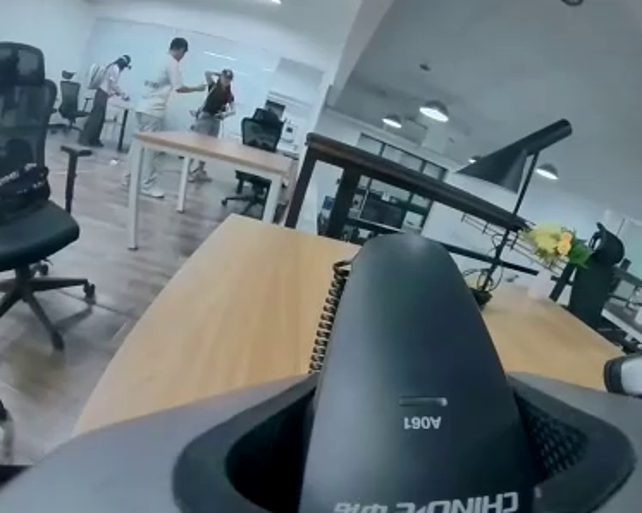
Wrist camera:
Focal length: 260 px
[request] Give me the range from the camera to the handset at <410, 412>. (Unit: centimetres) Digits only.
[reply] 7
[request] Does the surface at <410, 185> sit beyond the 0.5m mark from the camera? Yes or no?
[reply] yes
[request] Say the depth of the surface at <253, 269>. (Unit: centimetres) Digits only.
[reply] 48
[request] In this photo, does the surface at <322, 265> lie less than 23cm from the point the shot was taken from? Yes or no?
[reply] no
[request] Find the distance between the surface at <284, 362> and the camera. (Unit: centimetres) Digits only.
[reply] 30
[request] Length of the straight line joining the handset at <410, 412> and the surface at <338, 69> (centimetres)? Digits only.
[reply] 427
